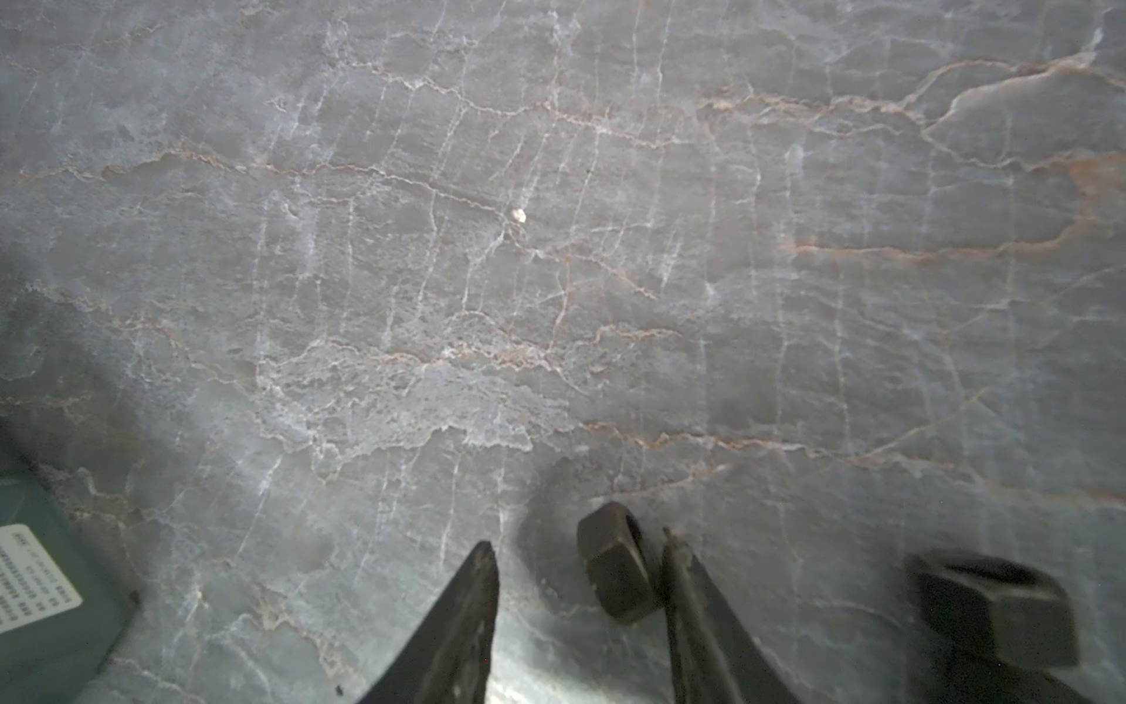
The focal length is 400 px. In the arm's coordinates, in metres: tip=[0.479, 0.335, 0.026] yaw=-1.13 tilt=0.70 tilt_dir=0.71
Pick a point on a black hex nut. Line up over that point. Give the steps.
Black hex nut: at (614, 569)
Spot straight below the gripper: (580, 552)
Gap right in the image ≈ 0.011 m
Gap up in the image ≈ 0.002 m
Image right, in the arm's axes = (cos(yaw), sin(yaw)) = (cos(-1.13), sin(-1.13)) = (0.427, -0.904)
Image up, in the arm's axes = (-sin(yaw), cos(yaw)) = (0.904, 0.427)
Move = gap right · image right + gap up · image up = 0.011 · (0.427, -0.904) + 0.002 · (0.904, 0.427) = (0.007, -0.009) m
Goal = tip + move = (0.479, 0.335) + (0.007, -0.009) = (0.486, 0.326) m
Length of the move = √(0.007² + (-0.009)²) = 0.011 m
Lined up before the move (within 0.02 m)? 0.011 < 0.02, so yes
